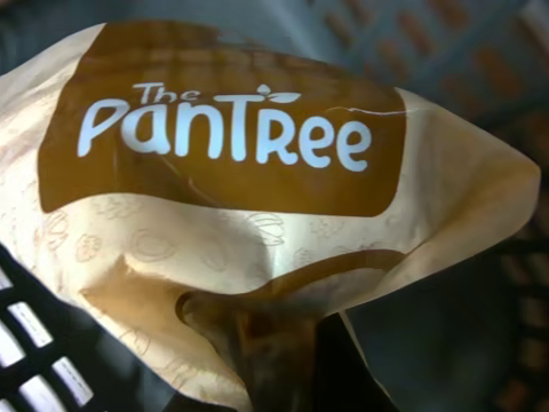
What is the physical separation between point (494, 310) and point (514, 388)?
0.150 ft

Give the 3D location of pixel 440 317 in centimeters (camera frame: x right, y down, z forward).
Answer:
(10.9, 7.3, 23.8)

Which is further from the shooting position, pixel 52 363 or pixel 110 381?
pixel 110 381

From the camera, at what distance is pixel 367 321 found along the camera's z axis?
0.768 feet

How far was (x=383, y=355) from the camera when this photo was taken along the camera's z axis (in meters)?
0.234

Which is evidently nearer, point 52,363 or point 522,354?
point 52,363

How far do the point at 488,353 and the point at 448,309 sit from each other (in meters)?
0.037

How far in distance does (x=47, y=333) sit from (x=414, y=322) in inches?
8.42

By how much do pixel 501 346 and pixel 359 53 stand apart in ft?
0.673

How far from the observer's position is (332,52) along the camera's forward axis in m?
0.234

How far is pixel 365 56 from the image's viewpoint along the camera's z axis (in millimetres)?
218

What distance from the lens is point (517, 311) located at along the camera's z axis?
0.228 metres

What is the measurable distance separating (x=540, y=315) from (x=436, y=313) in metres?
0.058

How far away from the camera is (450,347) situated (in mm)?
236

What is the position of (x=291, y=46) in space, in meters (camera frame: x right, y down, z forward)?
(0.011, -0.104, 0.241)

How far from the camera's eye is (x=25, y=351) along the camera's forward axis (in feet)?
0.591

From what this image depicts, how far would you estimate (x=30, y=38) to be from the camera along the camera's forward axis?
226 millimetres

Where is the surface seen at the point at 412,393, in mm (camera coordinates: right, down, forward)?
(88, 119, 232)

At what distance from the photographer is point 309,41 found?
0.240 metres
